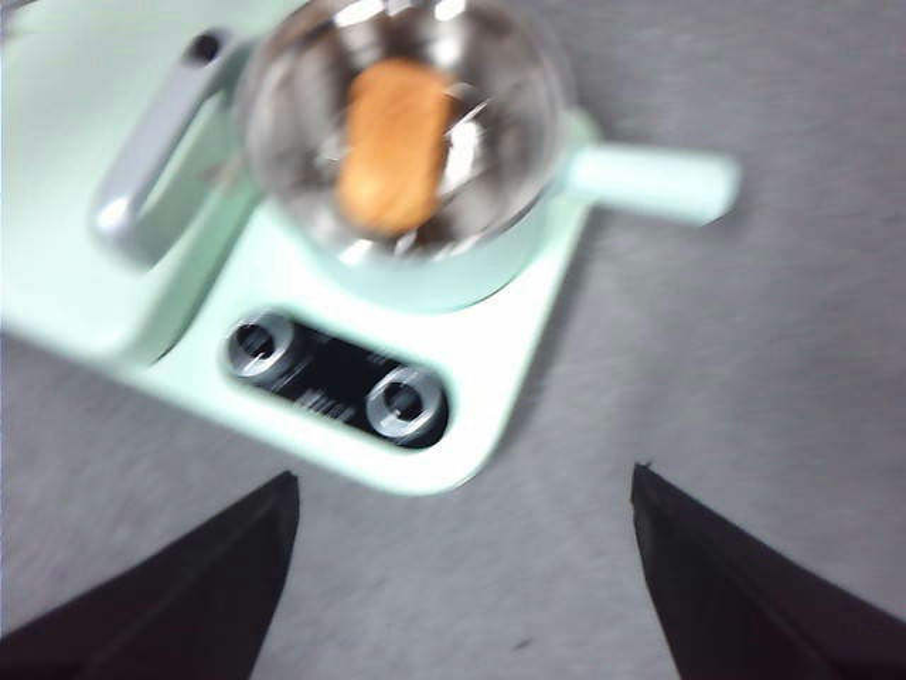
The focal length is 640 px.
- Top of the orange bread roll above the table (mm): 141
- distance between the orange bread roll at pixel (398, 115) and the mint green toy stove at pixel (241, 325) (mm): 138
